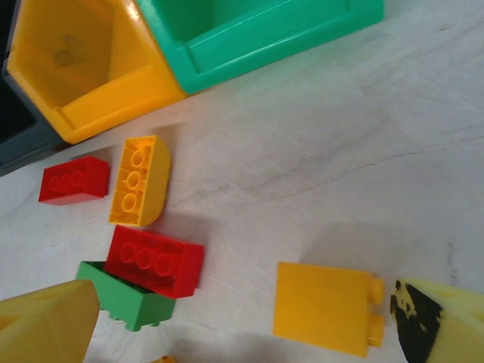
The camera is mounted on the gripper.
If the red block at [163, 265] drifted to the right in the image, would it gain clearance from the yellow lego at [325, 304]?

no

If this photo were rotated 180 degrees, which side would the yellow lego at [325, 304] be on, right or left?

left

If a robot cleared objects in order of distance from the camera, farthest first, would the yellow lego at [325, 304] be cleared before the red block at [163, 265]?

no

